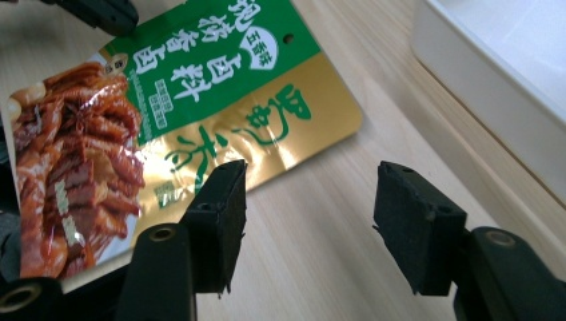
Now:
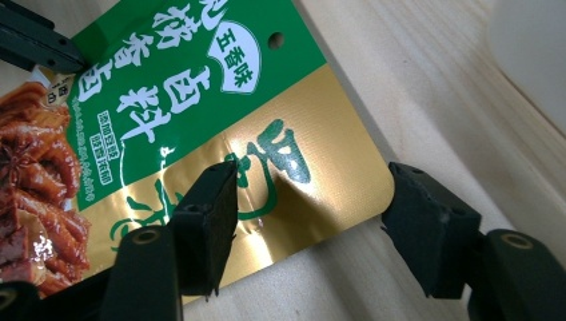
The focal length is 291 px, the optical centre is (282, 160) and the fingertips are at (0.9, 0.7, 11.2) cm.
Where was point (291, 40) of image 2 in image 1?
[298, 38]
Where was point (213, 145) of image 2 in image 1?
[243, 101]
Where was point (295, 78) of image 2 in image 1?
[301, 60]
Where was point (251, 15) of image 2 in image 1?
[271, 23]
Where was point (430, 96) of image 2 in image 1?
[382, 76]
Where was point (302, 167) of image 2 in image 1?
[306, 111]
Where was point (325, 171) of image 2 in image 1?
[321, 112]
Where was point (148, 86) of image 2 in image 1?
[195, 64]
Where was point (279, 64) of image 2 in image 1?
[290, 52]
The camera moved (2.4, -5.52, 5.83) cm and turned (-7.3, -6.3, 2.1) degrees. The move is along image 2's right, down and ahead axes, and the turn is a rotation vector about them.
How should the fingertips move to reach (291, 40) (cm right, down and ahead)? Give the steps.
In image 1: (298, 38)
Lens distortion: small
With the camera's turn undone = (298, 38) rotated by (7.3, 6.3, -2.1) degrees = (327, -11)
Shift in y = -11 − 40 = -51 px
Pixels from centre = -11 − 160 = -171 px
Depth = (focal length × move down − pixels from centre × move ahead) / shift = (291 × (-5.52) − (-171) × 5.83) / (-51) = (-1606.32 − (-996.93)) / (-51) = -609.39 / (-51) = 11.9 cm
Right of the camera = (x − centre x) × depth / focal length = (291 − 282) × 11.9 / 291 = 0.4 cm
Down from the camera = (y − centre y) × depth / focal length = (40 − 160) × 11.9 / 291 = -4.9 cm
From the fingertips = (right, down, depth) − fingertips = (0.4, -4.9, 11.9) − (0.9, 0.7, 11.2) = (-0.5, -5.6, 0.7) cm
Between the fingers? no
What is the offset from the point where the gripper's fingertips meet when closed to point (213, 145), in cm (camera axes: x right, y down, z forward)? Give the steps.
In image 1: (243, 101)
Lens distortion: small
With the camera's turn undone = (243, 101) rotated by (7.3, 6.3, -2.1) degrees = (272, 63)
Shift in y = 63 − 145 = -82 px
Pixels from centre = 63 − 160 = -97 px
Depth = (focal length × move down − pixels from centre × move ahead) / shift = (291 × (-5.52) − (-97) × 5.83) / (-82) = (-1606.32 − (-565.51)) / (-82) = -1040.81 / (-82) = 12.7 cm
Right of the camera = (x − centre x) × depth / focal length = (213 − 282) × 12.7 / 291 = -3.0 cm
Down from the camera = (y − centre y) × depth / focal length = (145 − 160) × 12.7 / 291 = -0.7 cm
From the fingertips = (right, down, depth) − fingertips = (-3.0, -0.7, 12.7) − (0.9, 0.7, 11.2) = (-3.9, -1.4, 1.5) cm
Between the fingers? no
